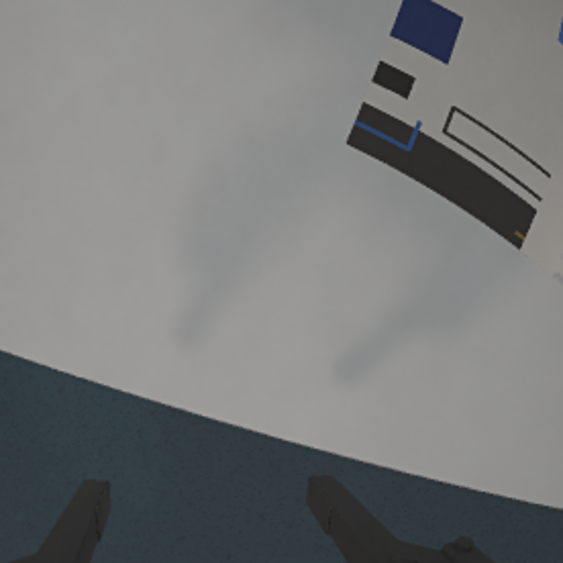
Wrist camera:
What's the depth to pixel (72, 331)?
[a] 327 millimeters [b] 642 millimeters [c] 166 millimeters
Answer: c
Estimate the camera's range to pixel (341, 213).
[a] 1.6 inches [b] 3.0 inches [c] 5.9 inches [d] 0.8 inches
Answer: c
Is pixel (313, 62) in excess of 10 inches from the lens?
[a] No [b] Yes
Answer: a
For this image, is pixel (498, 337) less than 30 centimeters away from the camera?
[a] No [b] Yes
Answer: b
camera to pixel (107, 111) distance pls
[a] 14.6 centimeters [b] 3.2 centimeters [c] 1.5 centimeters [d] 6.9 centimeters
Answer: a
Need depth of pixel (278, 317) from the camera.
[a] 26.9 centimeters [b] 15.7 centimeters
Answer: b
